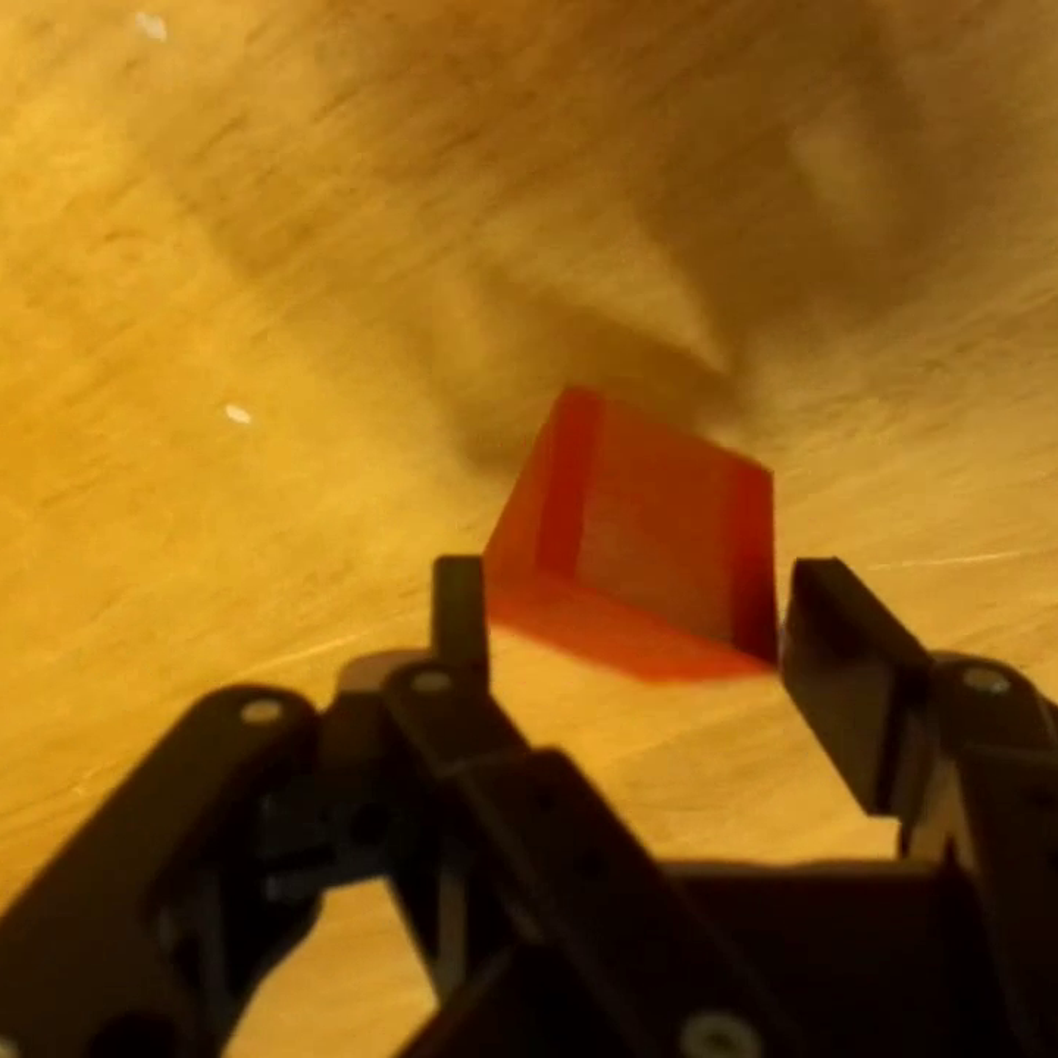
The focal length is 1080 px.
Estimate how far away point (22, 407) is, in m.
0.22
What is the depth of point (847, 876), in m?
0.10
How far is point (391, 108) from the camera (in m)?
0.17
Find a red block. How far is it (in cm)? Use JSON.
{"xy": [628, 560], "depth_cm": 16.7}
